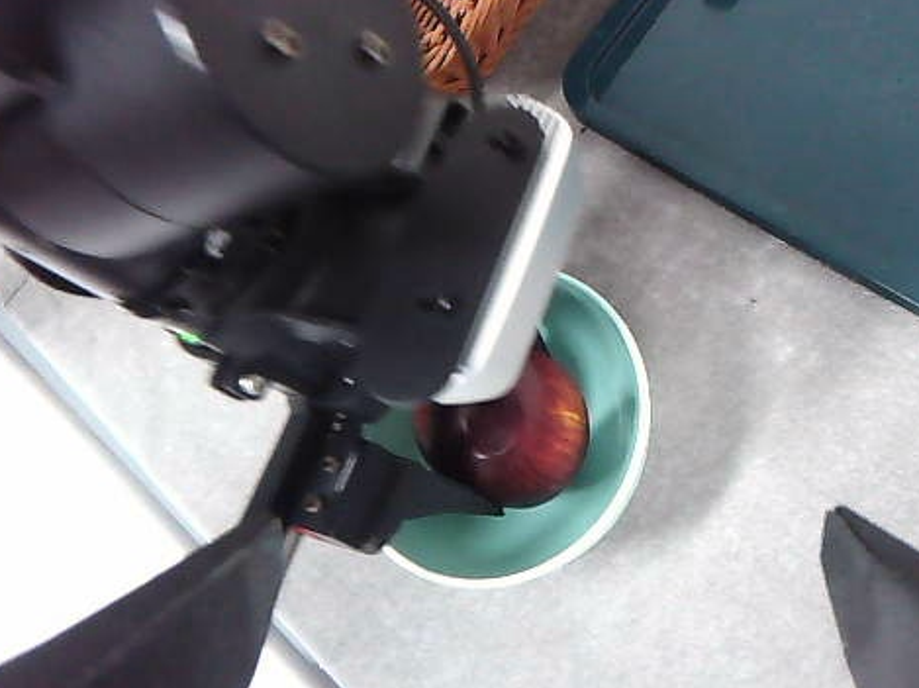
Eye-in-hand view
Query: For this image, determine the depth of the dark green tray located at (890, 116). Measure in cm. Answer in a sentence.
Result: From the lens, the dark green tray is about 36.4 cm away.
Query: Tell me how far the end effector's fingertips are from the plum. Measure in cm. Answer in a sentence.
Result: Measured from the fingertips, the plum is 18.4 cm away.
Query: Where does the bowl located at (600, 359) sit laterally compared with the fingertips? Measure in cm. Answer in a sentence.
Result: The TCP must translate sideways to align with the bowl, by 1.8 cm to the right.
Query: How far away along the pointing direction is the bowl from the gripper fingertips? Measure in cm. Answer in a sentence.
Result: Moving straight along its axis, the tool tip reaches the level of the bowl after 20.2 cm.
Query: What's the lateral misalignment of the dark green tray relative to the jaws? Measure in cm. Answer in a sentence.
Result: The lateral offset of the dark green tray from the gripper fingertips is 13.8 cm to the right.
Query: in the cam frame, jaws up or down toward the dark green tray
Answer in a sentence.
Result: In my own camera frame, to point at the dark green tray I have to go up.
